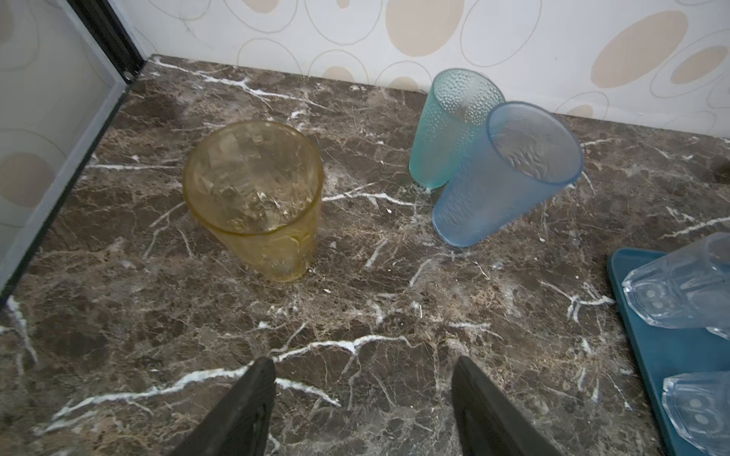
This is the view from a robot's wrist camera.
**Question:** After spinning the image half a turn, is the blue tray near 665,345 on the left-hand side?
**Answer:** yes

**Question:** Are both of these false from the camera's view: 'the frosted tumbler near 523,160 is right of the gripper' and 'the gripper is left of the frosted tumbler'?
**Answer:** no

**Question:** The blue tray near 665,345 should sit in the middle of the final image. Trimming is not allowed, only adding canvas: which side, left or right?
**Answer:** right

